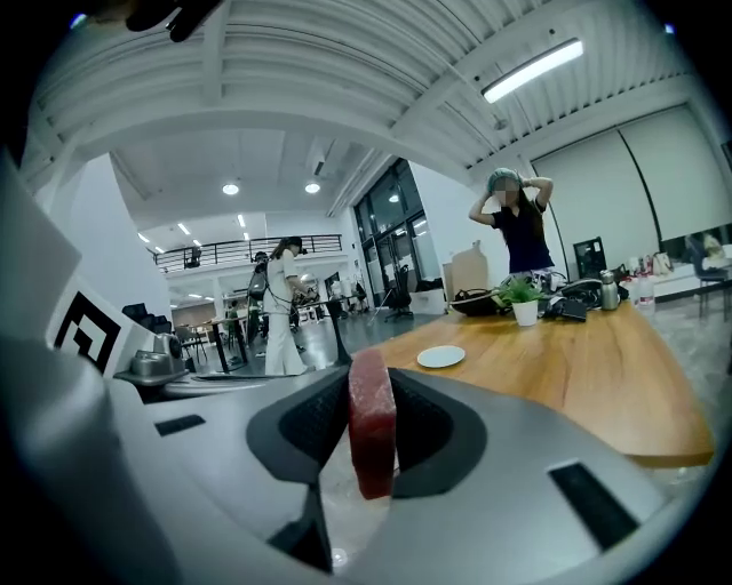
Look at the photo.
What's the distance to pixel x=272, y=229 from the camera position, in metres? Round it.
=> About 5.5 m
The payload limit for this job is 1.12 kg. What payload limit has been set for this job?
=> 1.12 kg
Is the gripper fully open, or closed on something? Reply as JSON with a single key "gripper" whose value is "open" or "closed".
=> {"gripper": "closed"}
From this vantage point, how far off is pixel x=320, y=243, in metres? Round it.
=> About 6.2 m
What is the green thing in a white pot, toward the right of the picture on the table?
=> It is a small potted plant.
Checking: how far is pixel x=324, y=347 from my camera right now, in metres? Round it.
=> About 2.9 m
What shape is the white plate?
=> Round
What's the camera's distance to pixel x=368, y=153, in metres? Round it.
=> About 4.0 m
